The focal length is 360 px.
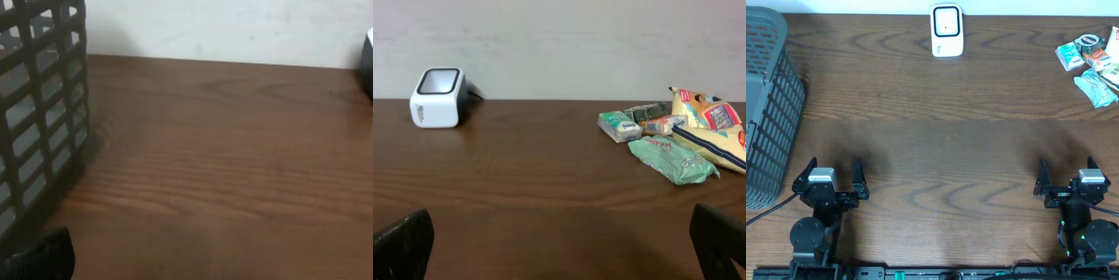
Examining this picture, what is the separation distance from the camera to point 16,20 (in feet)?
0.73

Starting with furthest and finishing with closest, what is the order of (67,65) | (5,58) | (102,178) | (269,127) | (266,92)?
(266,92) > (269,127) > (102,178) > (67,65) > (5,58)

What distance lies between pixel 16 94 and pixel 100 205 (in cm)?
14.0

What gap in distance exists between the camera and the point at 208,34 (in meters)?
0.59

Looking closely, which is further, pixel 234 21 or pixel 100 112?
pixel 234 21

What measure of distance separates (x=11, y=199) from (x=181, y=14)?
422mm

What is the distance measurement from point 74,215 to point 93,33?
38.9cm

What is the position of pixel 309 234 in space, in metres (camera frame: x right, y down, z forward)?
(0.108, 0.083, 0.301)

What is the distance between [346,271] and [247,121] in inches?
9.10

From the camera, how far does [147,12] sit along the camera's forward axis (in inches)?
23.34

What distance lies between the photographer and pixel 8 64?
0.22m

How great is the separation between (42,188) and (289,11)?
0.45 meters

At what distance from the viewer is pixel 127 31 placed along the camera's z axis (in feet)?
2.02

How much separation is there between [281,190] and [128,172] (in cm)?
15.7

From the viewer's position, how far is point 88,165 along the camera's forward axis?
1.283ft

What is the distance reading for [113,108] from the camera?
487mm

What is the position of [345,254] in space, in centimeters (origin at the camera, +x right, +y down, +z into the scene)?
(13.1, 9.5, 28.2)

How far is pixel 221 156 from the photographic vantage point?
394mm

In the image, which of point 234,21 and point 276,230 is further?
point 234,21

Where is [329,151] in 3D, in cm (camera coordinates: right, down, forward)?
(16.7, 1.4, 39.4)

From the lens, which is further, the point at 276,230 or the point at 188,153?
the point at 188,153

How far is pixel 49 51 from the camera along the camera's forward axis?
269mm

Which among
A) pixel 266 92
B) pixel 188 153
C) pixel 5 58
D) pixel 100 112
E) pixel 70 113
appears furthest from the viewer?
pixel 266 92
